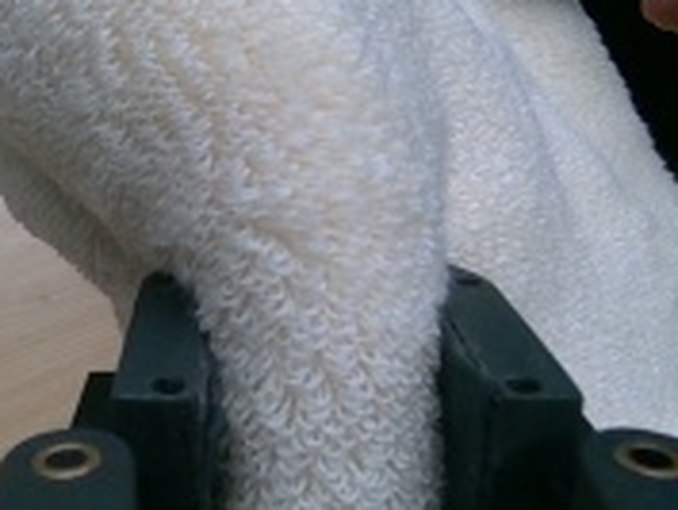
Q: farther from camera: pixel (x=392, y=412) or pixel (x=63, y=500)? Reply in plain English.
A: Pixel (x=392, y=412) is further.
Q: What's the camera depth reading for pixel (x=538, y=431)? Give it in millimetres. Roughly is fine. Reply in plain English.
A: 78 mm from the camera.
Q: Give me the depth of pixel (x=331, y=243). Give it in millimetres. Roughly is fine. Reply in plain English.
A: Looks like 88 mm.
Q: What is the direct line distance between pixel (x=507, y=324) and pixel (x=166, y=5)? Give it in millimetres. Roughly is fine. Reply in plain English.
A: Somewhere around 50 mm.
Q: Can you tell how far pixel (x=427, y=116) is from the camera? Give it in millimetres. Roughly is fine. Reply in plain English.
A: It's roughly 104 mm from the lens.
